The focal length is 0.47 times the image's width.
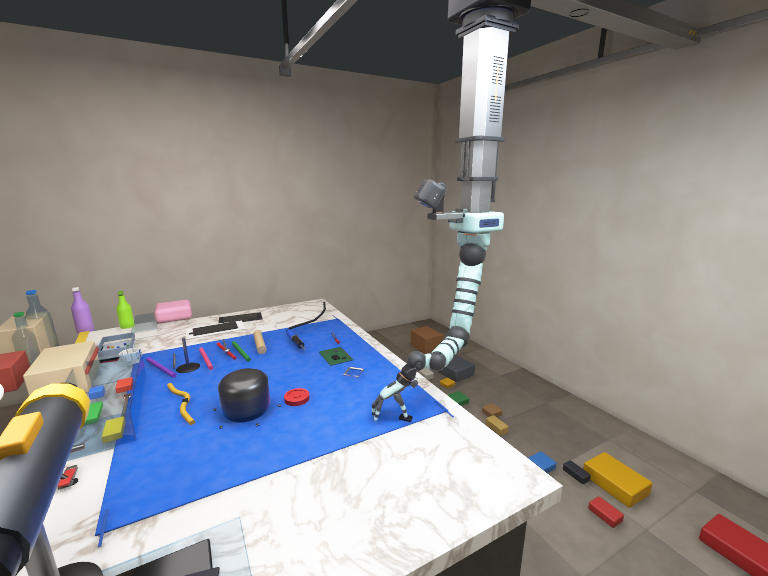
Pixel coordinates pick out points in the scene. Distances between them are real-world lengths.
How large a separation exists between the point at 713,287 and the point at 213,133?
3.726 meters

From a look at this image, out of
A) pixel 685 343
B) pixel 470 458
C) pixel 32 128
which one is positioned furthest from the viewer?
pixel 32 128

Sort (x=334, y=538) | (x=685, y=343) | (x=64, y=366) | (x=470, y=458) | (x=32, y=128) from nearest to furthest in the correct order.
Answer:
(x=334, y=538), (x=470, y=458), (x=64, y=366), (x=685, y=343), (x=32, y=128)

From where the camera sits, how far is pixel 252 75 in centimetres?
318.8

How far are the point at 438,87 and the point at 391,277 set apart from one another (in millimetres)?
2135

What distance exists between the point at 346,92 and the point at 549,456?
3501 mm

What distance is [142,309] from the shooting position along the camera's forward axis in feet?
10.555

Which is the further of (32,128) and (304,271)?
(304,271)

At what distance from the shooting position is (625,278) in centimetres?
258.1

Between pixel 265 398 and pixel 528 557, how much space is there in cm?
143.2

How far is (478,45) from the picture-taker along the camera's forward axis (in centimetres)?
138.5

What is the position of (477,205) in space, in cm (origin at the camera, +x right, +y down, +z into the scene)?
(39.1, -34.5, 155.8)

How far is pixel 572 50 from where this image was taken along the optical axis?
269.5 cm

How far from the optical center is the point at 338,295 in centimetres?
408.0

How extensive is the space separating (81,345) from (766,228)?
351.2cm

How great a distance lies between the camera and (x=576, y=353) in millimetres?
2995

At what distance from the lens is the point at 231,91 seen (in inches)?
123.72

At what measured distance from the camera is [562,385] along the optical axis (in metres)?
3.153

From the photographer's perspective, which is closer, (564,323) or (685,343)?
(685,343)

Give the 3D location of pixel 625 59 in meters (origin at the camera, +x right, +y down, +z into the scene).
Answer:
(1.553, -1.470, 2.399)

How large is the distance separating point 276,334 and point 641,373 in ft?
8.106

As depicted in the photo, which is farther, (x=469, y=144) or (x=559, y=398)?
(x=559, y=398)

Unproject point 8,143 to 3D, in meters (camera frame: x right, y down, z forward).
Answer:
(-2.604, -1.002, 2.586)
